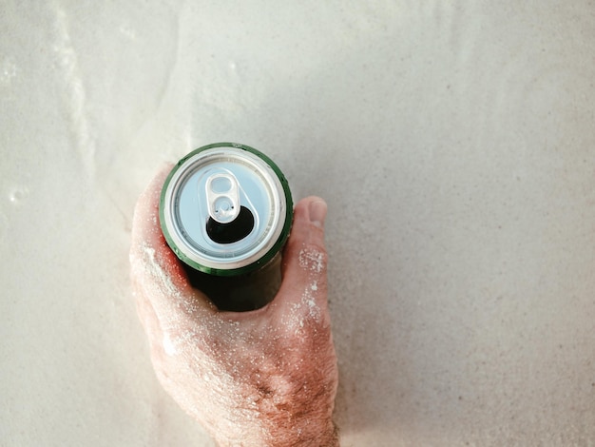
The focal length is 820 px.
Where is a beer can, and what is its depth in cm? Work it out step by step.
Position in the image: (228, 223)
Endpoints: (213, 145), (245, 308)
Apparent span = √((245 - 213)² + (308 - 145)²) = 166 px
Physical span ≈ 8.3 cm
Depth = focal length × physical span / apparent span = 820 × 8.3 / 166 = 41.0 cm
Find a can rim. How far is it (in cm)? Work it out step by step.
Position in the image: (272, 248)
Endpoints: (160, 219), (293, 210)
Apparent span = √((293 - 160)² + (219 - 210)²) = 133 px
Physical span ≈ 6.6 cm
Depth = focal length × physical span / apparent span = 820 × 6.6 / 133 = 40.7 cm
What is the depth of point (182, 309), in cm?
42.9
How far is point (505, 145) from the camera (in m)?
0.520
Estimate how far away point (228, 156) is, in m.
0.414
